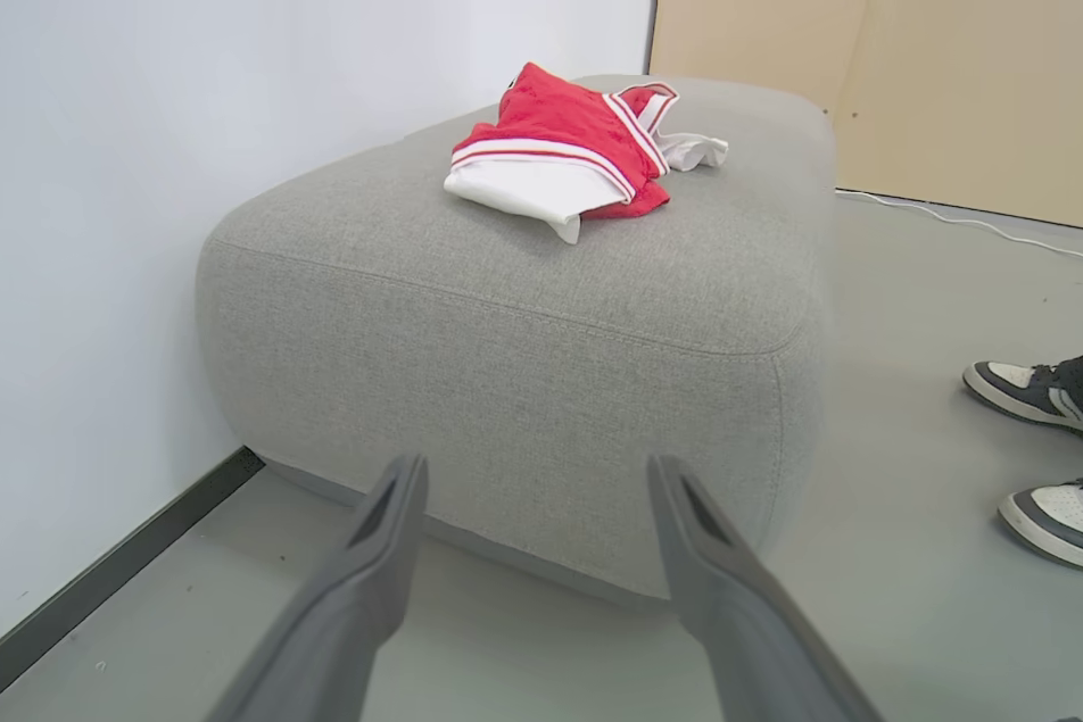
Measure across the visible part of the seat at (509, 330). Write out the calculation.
True span: about 53.5 cm
Opposite edges: (194, 313), (829, 348)
Span in the image = sqrt((829 - 194)^2 + (348 - 313)^2) = 636 px
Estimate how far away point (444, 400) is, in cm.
41.8
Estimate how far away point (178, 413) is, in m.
0.58
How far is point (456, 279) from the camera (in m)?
0.40
